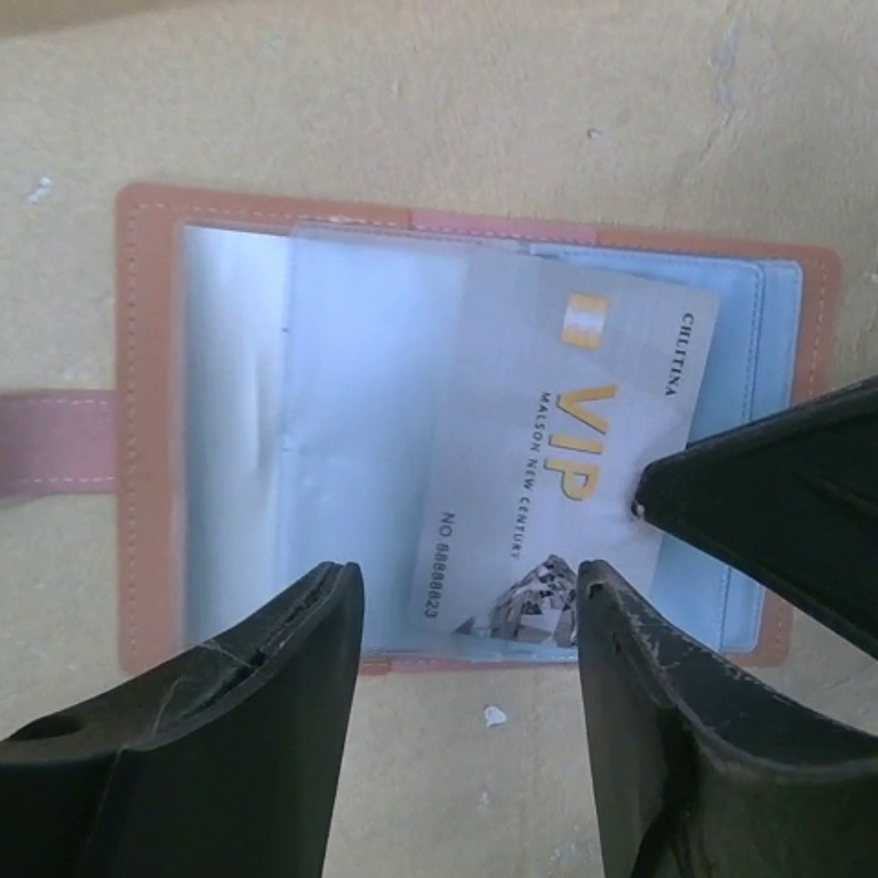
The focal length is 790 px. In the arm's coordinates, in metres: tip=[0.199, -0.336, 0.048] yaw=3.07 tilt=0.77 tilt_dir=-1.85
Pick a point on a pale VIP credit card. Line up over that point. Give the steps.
Pale VIP credit card: at (584, 342)
Spot straight below the gripper: (445, 544)
Error right in the picture ~ 0.032 m
Error up in the picture ~ 0.045 m
Picture right, in the arm's axes = (cos(yaw), sin(yaw)) = (cos(3.07), sin(3.07)) = (-0.997, 0.072)
Picture up, in the arm's axes = (-sin(yaw), cos(yaw)) = (-0.072, -0.997)
Move = error right * picture right + error up * picture up = 0.032 * (-0.997, 0.072) + 0.045 * (-0.072, -0.997) = (-0.035, -0.043) m
Goal = tip + move = (0.199, -0.336) + (-0.035, -0.043) = (0.164, -0.379) m
Length of the move = sqrt((-0.035)**2 + (-0.043)**2) = 0.055 m
Lined up already (within 0.02 m)? 0.055 >= 0.02, so no
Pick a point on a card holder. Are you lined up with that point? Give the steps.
Card holder: at (185, 456)
Spot straight below the gripper: (445, 544)
Error right in the picture ~ -0.056 m
Error up in the picture ~ 0.021 m
Picture right, in the arm's axes = (cos(yaw), sin(yaw)) = (cos(3.07), sin(3.07)) = (-0.997, 0.072)
Picture up, in the arm's axes = (-sin(yaw), cos(yaw)) = (-0.072, -0.997)
Move = error right * picture right + error up * picture up = -0.056 * (-0.997, 0.072) + 0.021 * (-0.072, -0.997) = (0.054, -0.025) m
Goal = tip + move = (0.199, -0.336) + (0.054, -0.025) = (0.253, -0.361) m
Length of the move = sqrt(0.054**2 + (-0.025)**2) = 0.060 m
Lined up (within 0.02 m)? 0.060 >= 0.02, so no
